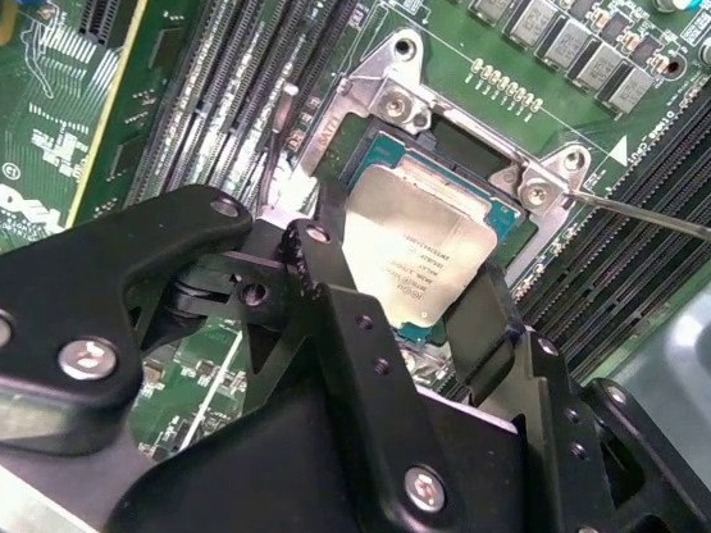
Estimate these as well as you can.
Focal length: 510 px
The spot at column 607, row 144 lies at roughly 13.9 cm from the camera.
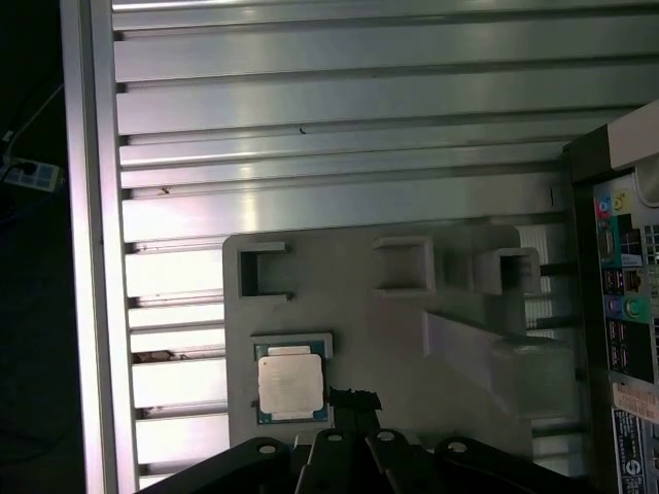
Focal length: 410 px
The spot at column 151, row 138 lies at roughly 30.1 cm from the camera.
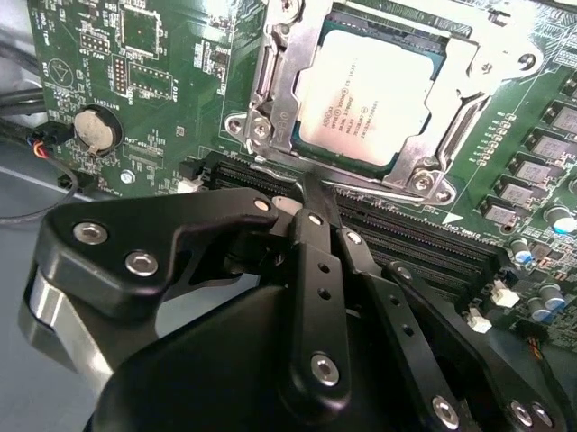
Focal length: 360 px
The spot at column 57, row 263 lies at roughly 6.7 cm from the camera.
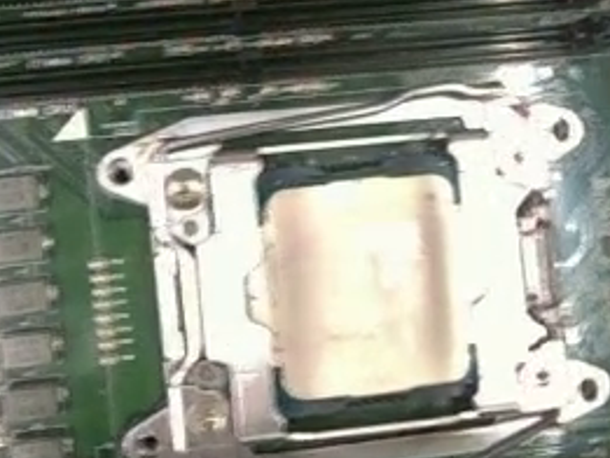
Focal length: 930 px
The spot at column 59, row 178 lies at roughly 18.9 cm from the camera.
